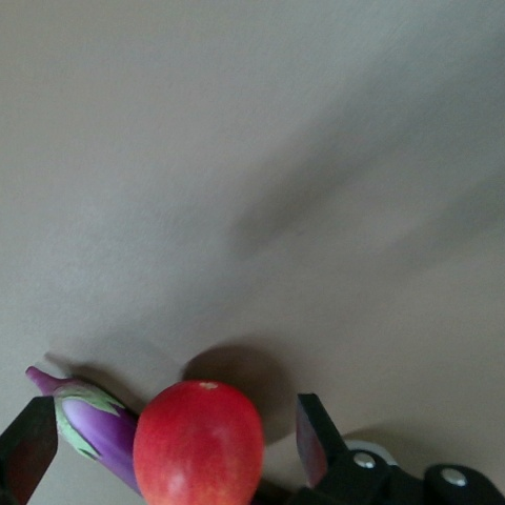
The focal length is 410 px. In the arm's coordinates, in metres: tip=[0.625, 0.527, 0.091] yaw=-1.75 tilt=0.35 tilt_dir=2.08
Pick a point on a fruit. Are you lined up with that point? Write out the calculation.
Fruit: pixel (199, 439)
Where the gripper would land: (225, 304)
Gap right in the picture ≈ 0.002 m
Gap up in the picture ≈ -0.042 m
Picture right, in the arm's axes = (cos(yaw), sin(yaw)) = (cos(-1.75), sin(-1.75)) = (-0.178, -0.984)
Picture up, in the arm's axes = (-sin(yaw), cos(yaw)) = (0.984, -0.178)
Move = gap right × picture right + gap up × picture up = 0.002 × (-0.178, -0.984) + (-0.042) × (0.984, -0.178) = (-0.042, 0.006) m
Target = tip + move = (0.625, 0.527) + (-0.042, 0.006) = (0.583, 0.533) m
Distance to move = √((-0.042)² + 0.006²) = 0.042 m
Lined up (within 0.02 m)? 0.042 ≥ 0.02, so no
